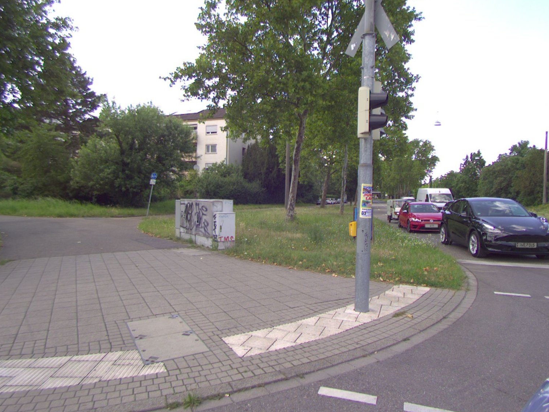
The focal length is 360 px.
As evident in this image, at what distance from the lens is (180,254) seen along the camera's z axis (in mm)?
9543

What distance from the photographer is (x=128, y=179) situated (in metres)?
27.9

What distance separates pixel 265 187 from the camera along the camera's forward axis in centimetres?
5197

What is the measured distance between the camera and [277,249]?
913cm

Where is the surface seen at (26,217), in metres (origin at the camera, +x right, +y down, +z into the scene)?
(-14.44, 0.63, 20.73)

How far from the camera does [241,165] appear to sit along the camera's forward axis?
5284 cm

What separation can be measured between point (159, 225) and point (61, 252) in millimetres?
6165

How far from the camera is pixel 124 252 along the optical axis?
9.69 metres

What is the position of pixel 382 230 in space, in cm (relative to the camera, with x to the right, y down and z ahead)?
(432, 96, 1464)

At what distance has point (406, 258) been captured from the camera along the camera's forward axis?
26.9 ft

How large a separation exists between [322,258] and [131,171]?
933 inches

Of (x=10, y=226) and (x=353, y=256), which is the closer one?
(x=353, y=256)

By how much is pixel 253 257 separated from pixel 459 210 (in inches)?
285

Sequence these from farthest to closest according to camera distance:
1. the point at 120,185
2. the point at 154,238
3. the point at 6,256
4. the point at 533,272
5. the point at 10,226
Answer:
the point at 120,185
the point at 10,226
the point at 154,238
the point at 6,256
the point at 533,272

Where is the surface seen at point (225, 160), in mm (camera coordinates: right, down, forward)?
(-7231, -6518, 53121)

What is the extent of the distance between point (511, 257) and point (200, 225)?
29.1 ft

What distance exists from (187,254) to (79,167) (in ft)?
76.1

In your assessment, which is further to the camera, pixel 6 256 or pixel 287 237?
pixel 287 237

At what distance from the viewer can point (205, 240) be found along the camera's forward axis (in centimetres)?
1124

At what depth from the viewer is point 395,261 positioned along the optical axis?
7966mm

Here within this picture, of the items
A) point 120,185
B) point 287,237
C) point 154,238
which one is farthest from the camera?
point 120,185

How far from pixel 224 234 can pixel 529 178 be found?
61.9m

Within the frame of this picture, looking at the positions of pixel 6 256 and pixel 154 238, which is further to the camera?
pixel 154 238
